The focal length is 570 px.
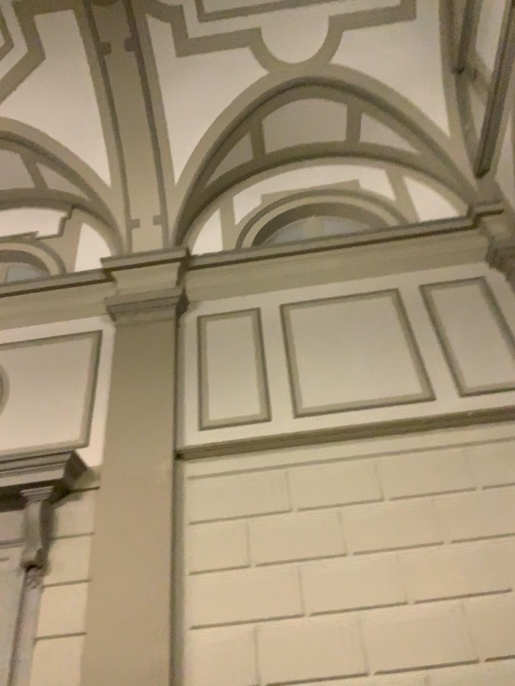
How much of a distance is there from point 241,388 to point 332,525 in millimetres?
1365

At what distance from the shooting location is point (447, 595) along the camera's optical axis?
3594 mm

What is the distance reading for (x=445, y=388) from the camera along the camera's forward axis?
452 cm

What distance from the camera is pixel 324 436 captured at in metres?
4.39

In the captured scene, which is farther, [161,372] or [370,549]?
[161,372]

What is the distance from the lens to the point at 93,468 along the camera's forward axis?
434 centimetres

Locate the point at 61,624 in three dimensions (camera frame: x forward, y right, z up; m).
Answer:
(3.80, -1.29, -1.91)

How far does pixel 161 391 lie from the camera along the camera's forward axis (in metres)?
4.73

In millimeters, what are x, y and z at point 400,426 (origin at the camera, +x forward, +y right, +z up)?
(4375, 1093, -685)

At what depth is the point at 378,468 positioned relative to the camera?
418 cm

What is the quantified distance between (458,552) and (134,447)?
2.42 metres

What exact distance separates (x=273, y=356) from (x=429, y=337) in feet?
4.36

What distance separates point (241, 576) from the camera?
3.83 m

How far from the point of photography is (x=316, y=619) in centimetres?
361

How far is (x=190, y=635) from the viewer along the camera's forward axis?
365cm

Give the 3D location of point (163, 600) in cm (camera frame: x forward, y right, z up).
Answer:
(368, -59, -169)

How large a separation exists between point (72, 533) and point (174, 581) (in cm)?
86

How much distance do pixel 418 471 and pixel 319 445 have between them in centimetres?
74

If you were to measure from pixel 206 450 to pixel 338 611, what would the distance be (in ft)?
4.90
